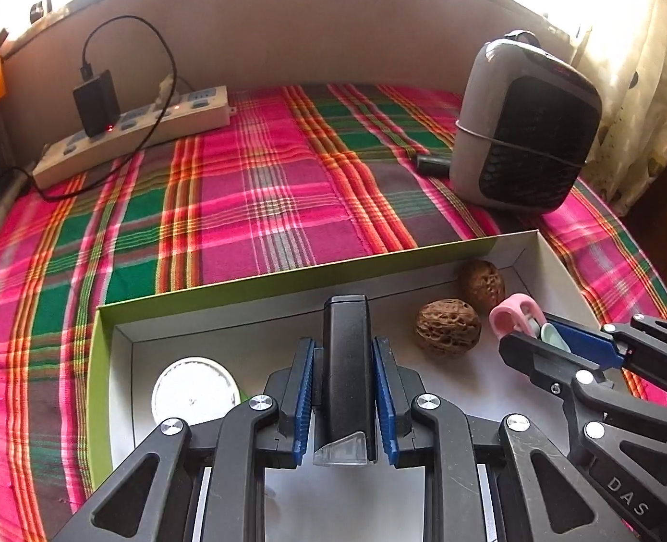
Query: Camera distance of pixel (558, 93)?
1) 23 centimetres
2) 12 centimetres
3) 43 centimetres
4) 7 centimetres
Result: 2) 12 centimetres
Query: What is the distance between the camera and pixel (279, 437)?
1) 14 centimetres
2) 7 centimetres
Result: 2) 7 centimetres
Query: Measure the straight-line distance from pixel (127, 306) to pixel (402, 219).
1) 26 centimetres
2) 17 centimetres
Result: 2) 17 centimetres
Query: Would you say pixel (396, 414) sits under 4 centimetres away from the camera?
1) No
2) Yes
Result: 1) No
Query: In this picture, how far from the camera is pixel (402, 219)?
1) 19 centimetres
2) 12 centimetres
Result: 1) 19 centimetres
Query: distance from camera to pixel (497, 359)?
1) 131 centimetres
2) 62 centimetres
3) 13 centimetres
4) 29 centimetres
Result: 3) 13 centimetres
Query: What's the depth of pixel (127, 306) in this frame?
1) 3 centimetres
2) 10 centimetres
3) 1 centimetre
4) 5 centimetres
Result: 2) 10 centimetres
